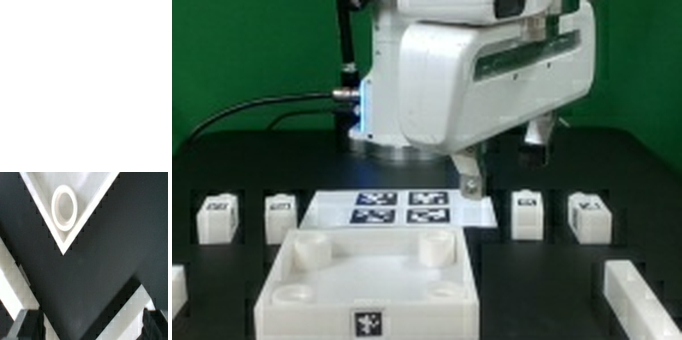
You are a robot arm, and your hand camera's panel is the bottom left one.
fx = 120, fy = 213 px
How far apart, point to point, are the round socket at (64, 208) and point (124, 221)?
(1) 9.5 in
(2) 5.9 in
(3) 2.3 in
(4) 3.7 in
4
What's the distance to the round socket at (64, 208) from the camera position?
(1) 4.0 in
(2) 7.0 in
2
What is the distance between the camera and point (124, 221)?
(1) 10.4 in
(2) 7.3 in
2
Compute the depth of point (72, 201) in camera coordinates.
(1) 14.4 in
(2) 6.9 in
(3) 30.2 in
2
